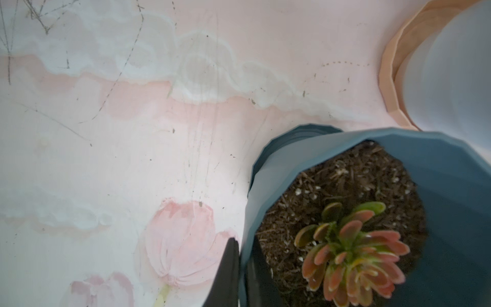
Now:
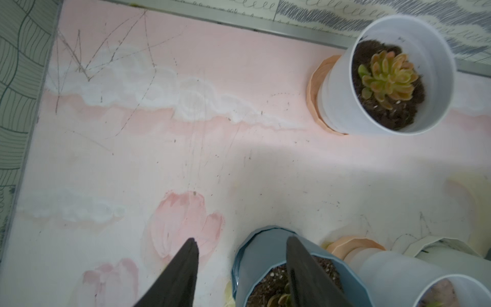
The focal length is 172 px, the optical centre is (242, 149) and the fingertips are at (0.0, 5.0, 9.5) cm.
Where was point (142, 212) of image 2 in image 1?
[134, 222]
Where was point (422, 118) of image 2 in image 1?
out of view
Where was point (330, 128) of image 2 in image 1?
[413, 124]
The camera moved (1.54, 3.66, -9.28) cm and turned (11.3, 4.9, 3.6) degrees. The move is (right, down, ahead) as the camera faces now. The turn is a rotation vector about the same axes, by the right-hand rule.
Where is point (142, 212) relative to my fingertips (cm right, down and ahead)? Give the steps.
Same point in image 1: (134, 222)
Lens distortion: small
With the camera's turn undone = (134, 222) rotated by (-11.3, -4.9, -3.6) degrees = (104, 282)
Disparity in y = 282 - 212 = 70 px
Pixels from centre = 282 - 149 = 133 px
Depth = (focal length × move down - pixels from centre × move ahead) / disparity = (172 × 3.66 - 133 × (-9.28)) / 70 = (629.52 - (-1234.24)) / 70 = 1863.76 / 70 = 26.6 cm
Right of the camera ≈ -15.4 cm
Down from the camera ≈ 9.2 cm
From the fingertips = (right, down, depth) - fingertips = (-15.4, 9.2, 26.6) - (0.0, 5.0, 9.5) = (-15.4, 4.2, 17.1) cm
Would the fingertips close on that exact spot? no
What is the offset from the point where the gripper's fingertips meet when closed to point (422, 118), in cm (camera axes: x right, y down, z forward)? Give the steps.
Same point in image 1: out of view, so can't triangulate
Depth ≈ 20.8 cm
Right of the camera ≈ 21.9 cm
Down from the camera ≈ -3.5 cm
From the fingertips = (right, down, depth) - fingertips = (21.9, -3.5, 20.8) - (0.0, 5.0, 9.5) = (21.9, -8.5, 11.3) cm
Would the fingertips close on that exact spot? no
